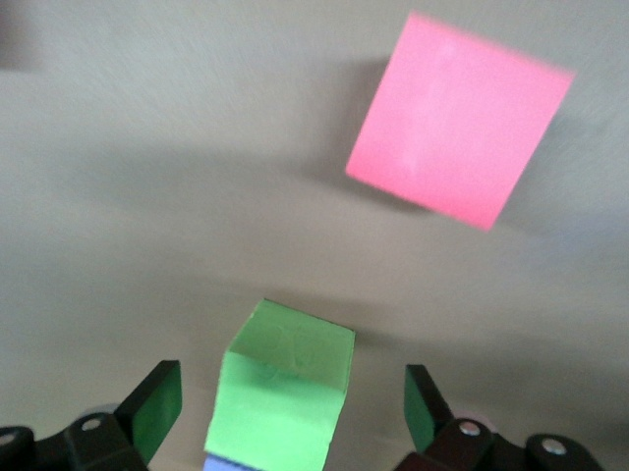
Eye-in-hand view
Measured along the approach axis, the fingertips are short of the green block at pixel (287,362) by 1.5 cm.
